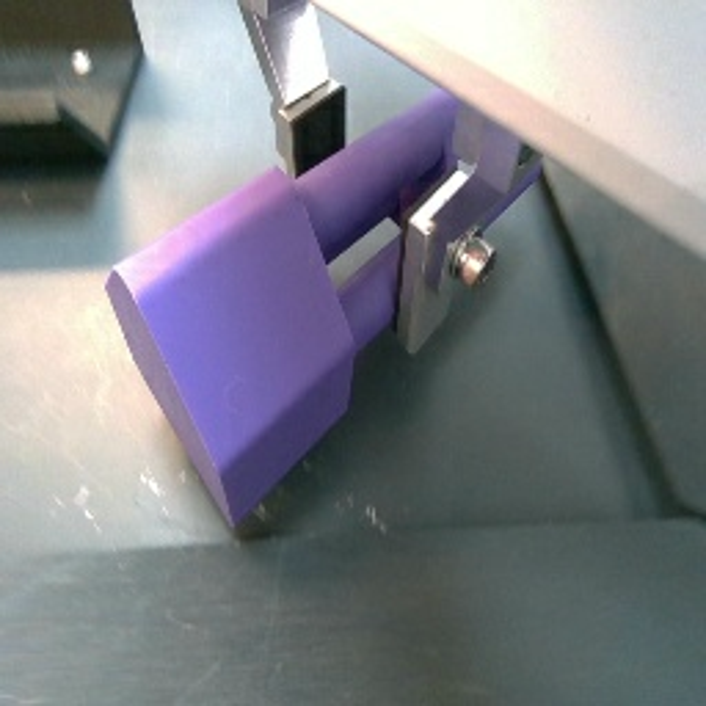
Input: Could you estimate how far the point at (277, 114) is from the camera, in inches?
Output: 5.0 inches
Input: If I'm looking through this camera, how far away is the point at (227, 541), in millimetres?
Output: 128 millimetres
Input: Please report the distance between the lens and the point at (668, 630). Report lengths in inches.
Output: 3.4 inches
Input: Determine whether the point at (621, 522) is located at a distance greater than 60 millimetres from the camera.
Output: yes
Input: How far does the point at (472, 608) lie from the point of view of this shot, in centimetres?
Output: 9.2 centimetres
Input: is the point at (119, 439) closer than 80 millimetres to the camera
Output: no
